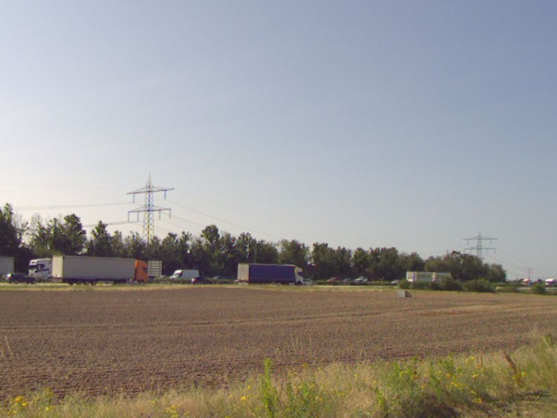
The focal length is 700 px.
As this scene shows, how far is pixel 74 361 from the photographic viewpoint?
1537 cm

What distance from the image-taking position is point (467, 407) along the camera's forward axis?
9.06 meters

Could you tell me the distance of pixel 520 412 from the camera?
9230mm

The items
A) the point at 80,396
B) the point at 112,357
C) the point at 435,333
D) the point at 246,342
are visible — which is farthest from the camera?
the point at 435,333

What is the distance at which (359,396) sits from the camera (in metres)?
8.35

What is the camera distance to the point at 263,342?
24.0m

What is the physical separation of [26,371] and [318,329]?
21234 millimetres

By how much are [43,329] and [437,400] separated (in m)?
21.1

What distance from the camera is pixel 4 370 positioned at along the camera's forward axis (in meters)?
12.9

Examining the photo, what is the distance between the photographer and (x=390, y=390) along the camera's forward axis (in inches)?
321

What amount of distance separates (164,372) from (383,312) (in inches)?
1326

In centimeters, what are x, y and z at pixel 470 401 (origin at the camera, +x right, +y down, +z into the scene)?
(236, 235, 929)

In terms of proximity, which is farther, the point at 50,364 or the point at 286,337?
the point at 286,337

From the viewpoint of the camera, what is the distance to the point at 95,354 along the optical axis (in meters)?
17.4

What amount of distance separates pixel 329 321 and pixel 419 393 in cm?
3079

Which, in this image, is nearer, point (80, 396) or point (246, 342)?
point (80, 396)

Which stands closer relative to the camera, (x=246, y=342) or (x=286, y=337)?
(x=246, y=342)

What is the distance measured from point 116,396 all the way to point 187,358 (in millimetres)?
6463

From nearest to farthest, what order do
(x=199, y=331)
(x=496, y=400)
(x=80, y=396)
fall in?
(x=496, y=400)
(x=80, y=396)
(x=199, y=331)

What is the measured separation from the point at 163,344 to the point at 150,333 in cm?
528

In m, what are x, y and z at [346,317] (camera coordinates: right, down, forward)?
(3.81, 6.13, 41.71)

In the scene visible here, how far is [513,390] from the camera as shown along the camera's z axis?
1052cm

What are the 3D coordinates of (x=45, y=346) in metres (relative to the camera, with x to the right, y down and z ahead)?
(-6.60, 3.76, 18.87)
